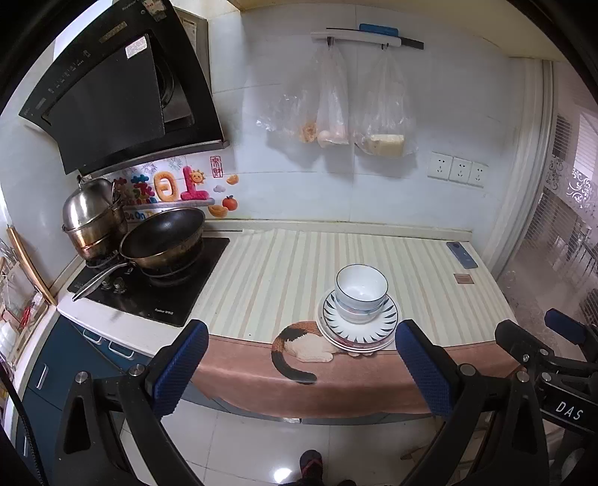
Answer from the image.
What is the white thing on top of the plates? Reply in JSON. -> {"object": "bowl"}
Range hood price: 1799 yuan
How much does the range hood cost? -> The range hood costs 1799 yuan.
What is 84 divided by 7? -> 84 divided by 7 is 12.
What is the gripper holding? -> Nothing
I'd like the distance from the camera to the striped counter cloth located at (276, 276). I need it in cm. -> 66.9
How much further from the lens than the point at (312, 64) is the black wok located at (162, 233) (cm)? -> 24.5
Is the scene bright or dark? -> Bright, indoor lighting
